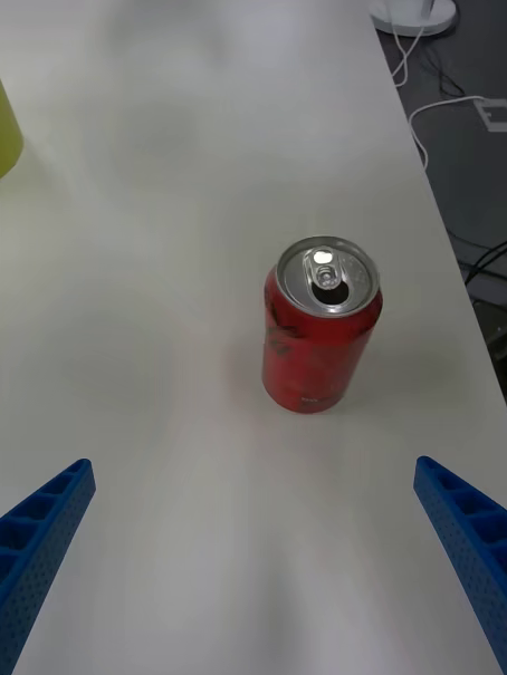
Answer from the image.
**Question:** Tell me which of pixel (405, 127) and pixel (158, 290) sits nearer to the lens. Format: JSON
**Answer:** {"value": "pixel (158, 290)"}

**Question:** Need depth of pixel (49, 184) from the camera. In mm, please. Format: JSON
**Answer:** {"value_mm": 454}

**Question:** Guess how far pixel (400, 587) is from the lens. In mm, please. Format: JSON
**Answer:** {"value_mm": 261}

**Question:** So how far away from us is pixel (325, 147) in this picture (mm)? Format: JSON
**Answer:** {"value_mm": 481}

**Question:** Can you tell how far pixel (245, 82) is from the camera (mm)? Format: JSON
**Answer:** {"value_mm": 551}

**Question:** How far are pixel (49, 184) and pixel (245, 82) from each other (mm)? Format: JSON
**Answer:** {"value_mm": 274}

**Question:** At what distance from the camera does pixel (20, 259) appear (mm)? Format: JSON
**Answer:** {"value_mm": 401}

